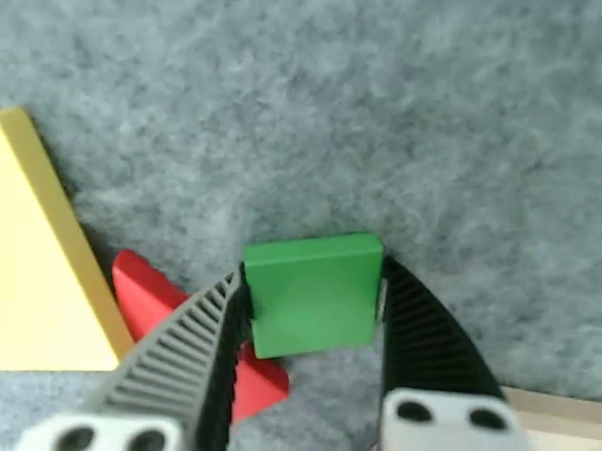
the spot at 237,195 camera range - 4in
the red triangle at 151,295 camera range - 5in
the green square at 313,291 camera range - 4in
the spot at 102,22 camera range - 3in
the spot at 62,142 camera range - 4in
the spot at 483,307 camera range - 5in
